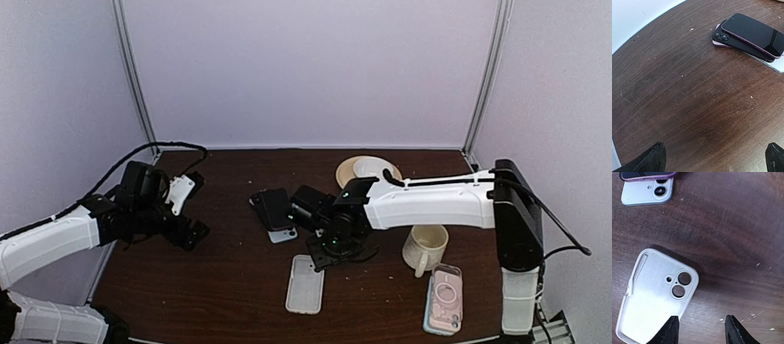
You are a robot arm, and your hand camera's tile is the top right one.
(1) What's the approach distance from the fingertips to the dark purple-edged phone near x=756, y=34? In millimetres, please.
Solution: ~200 mm
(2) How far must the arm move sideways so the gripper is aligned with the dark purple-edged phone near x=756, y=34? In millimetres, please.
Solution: 84 mm to the right
